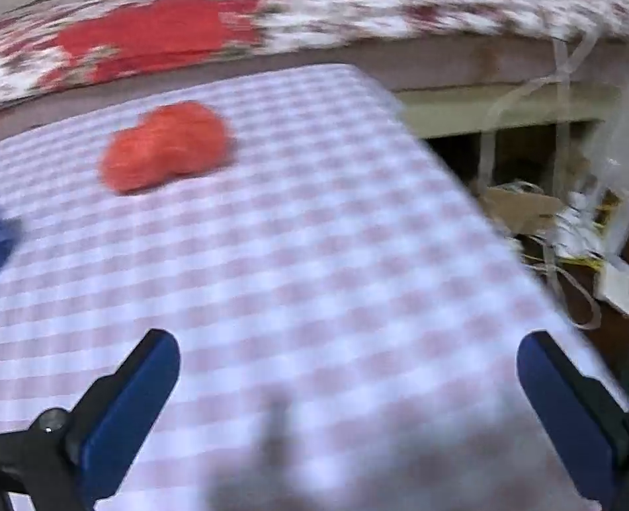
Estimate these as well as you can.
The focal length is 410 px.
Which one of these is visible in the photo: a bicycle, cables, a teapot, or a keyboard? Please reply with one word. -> Cables
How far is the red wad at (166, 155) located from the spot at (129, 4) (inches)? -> About 20.5 in.
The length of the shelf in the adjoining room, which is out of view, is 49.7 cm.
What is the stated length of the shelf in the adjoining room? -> The stated length of the shelf is 49.7 cm.
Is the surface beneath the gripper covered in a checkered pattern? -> Yes, it is.
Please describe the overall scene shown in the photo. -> A gripper with two dark jaws with blue inner faces is positioned above a surface covered in a purple and white checkered cloth. A crumpled orange-red item lies on the cloth, and part of a blue item is visible at the left edge. Behind the surface there is a floral fabric, and pale cables and assorted clutter can be seen to the right.
